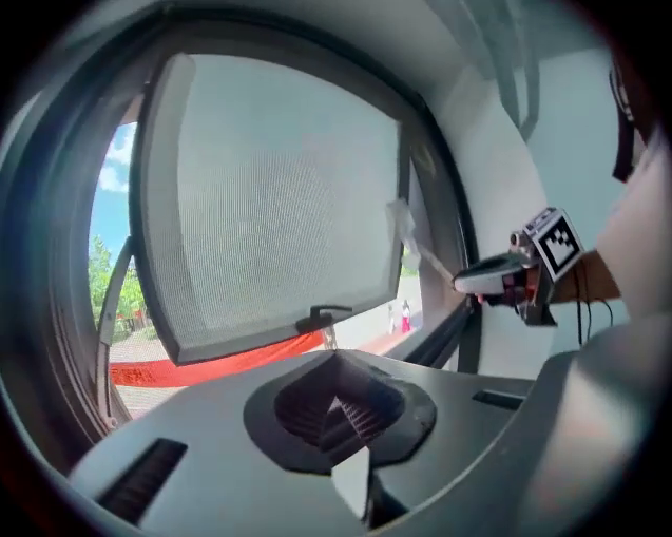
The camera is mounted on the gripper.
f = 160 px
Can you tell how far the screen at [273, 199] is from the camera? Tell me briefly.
Roughly 0.352 metres from the viewpoint.
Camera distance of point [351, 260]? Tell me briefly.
About 0.535 metres from the camera.
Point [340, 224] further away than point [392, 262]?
No
